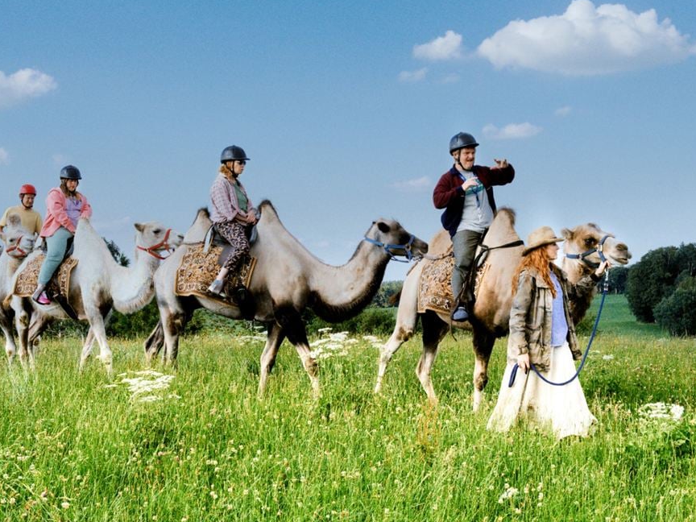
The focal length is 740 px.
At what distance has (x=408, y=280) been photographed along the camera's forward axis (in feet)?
30.7

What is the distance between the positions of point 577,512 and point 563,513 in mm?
92

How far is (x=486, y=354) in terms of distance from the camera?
822 cm

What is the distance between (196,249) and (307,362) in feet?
7.85

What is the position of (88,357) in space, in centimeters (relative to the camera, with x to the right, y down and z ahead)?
(-399, 148, 1122)

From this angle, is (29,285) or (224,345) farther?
(224,345)

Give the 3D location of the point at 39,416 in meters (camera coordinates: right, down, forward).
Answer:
(-3.02, 1.52, 7.11)

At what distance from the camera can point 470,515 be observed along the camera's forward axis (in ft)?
15.5

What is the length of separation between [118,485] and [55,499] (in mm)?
499

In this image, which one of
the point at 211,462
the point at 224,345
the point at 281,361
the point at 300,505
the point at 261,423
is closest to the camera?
the point at 300,505

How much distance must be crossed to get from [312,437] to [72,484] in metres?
1.99

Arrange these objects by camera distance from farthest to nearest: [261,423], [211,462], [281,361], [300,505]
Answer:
[281,361]
[261,423]
[211,462]
[300,505]

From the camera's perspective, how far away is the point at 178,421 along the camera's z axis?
6696mm

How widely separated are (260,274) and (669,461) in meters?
5.17

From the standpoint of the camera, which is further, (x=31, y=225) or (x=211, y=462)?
(x=31, y=225)

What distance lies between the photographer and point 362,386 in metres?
8.85

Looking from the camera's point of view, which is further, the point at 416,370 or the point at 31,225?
the point at 31,225

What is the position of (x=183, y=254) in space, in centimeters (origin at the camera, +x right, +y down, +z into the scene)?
(-228, -9, 1013)

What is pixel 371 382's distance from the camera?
9611mm

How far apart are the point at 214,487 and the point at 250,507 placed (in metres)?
0.57

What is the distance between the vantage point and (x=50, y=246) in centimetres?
1096

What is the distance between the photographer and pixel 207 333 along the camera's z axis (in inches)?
794

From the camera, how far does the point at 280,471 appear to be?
5391 mm
